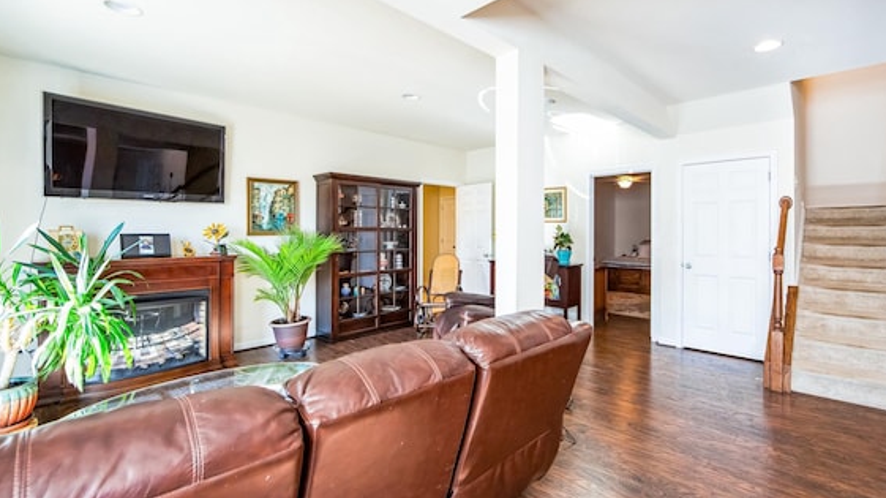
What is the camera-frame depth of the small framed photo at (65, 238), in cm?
323.6
